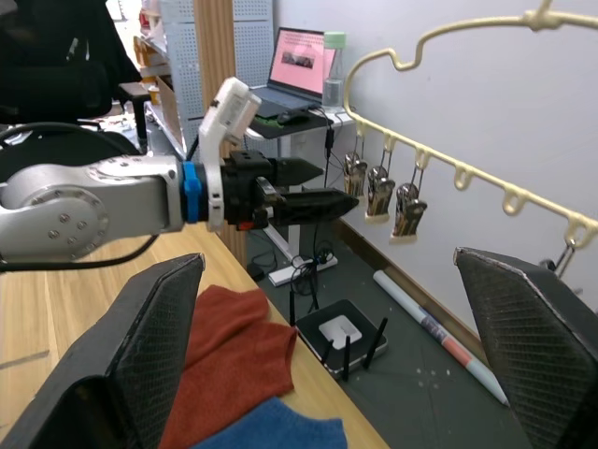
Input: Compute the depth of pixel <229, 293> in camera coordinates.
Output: The camera is 0.48 m from pixel <229, 293>.
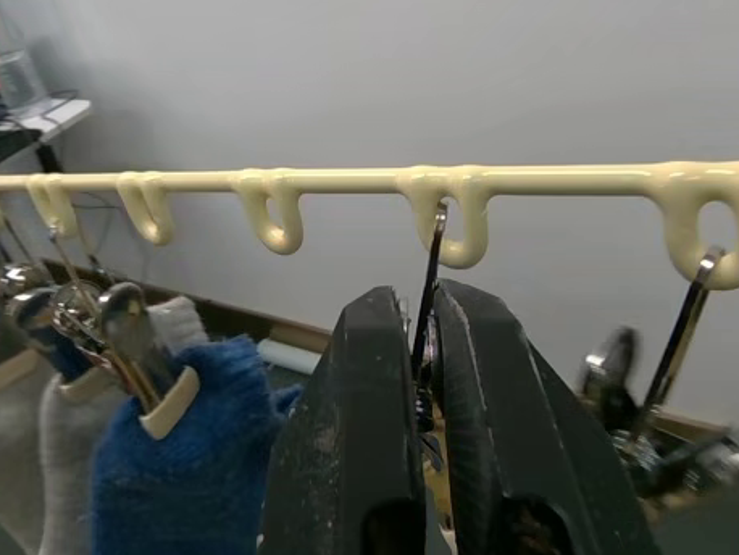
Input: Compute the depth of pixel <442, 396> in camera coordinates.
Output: The camera is 0.09 m from pixel <442, 396>.
